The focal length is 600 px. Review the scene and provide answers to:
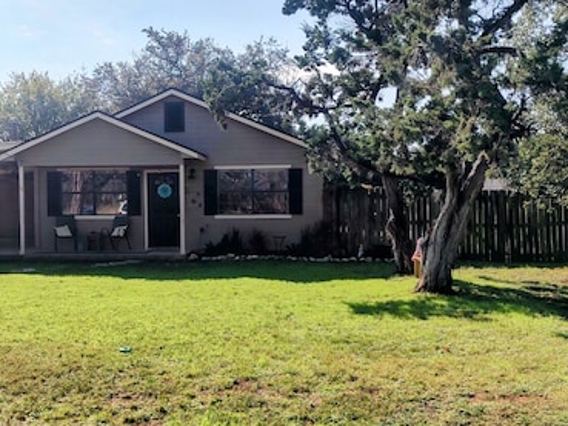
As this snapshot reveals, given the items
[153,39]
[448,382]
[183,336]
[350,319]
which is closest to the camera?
[448,382]

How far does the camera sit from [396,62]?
28.6ft

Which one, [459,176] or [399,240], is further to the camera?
[399,240]

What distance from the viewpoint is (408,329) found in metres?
6.44

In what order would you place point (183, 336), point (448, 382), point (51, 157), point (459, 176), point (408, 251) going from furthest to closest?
1. point (51, 157)
2. point (408, 251)
3. point (459, 176)
4. point (183, 336)
5. point (448, 382)

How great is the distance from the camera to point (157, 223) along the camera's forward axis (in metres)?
15.3

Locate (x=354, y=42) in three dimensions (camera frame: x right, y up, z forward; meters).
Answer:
(1.12, 2.75, 9.93)

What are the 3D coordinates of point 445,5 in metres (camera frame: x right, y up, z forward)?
(2.05, 2.67, 8.09)

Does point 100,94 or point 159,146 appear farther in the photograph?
point 100,94

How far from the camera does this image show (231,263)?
1323 centimetres

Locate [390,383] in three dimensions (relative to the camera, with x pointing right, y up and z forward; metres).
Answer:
(0.77, -1.25, 4.55)

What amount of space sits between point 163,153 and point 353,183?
14.9ft

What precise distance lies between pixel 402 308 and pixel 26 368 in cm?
470

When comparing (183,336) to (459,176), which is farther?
(459,176)

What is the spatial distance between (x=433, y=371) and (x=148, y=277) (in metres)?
6.76

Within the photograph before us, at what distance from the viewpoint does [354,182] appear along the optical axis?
48.3 ft

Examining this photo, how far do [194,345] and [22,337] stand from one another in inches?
67.1

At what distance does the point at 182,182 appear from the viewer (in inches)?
554

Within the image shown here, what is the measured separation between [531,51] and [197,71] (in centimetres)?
3168

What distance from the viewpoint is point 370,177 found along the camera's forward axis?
1417 centimetres

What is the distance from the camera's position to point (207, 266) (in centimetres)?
1256

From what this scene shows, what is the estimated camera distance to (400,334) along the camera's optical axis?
20.4 feet

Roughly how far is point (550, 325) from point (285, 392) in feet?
13.0
